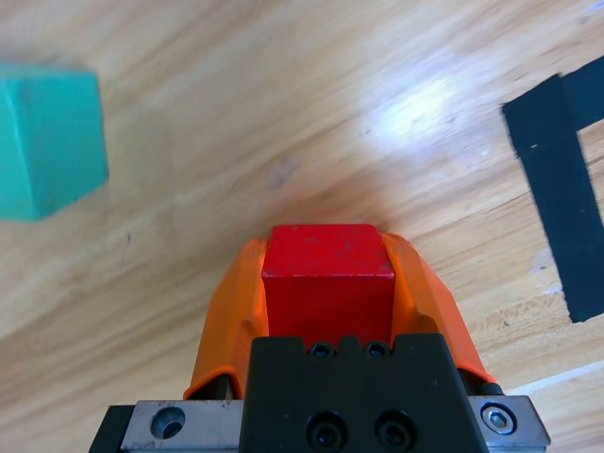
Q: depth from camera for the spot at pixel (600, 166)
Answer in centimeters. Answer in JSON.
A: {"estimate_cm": 13.2}
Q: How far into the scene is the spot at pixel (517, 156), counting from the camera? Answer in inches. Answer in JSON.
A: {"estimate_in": 5.2}
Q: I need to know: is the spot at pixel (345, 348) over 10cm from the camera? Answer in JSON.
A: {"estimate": false}
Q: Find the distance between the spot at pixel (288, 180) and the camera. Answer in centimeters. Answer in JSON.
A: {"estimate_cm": 14.0}
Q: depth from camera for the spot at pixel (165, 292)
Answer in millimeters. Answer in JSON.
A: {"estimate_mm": 165}
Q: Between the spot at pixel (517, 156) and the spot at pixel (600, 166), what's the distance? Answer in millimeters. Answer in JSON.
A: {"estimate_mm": 30}
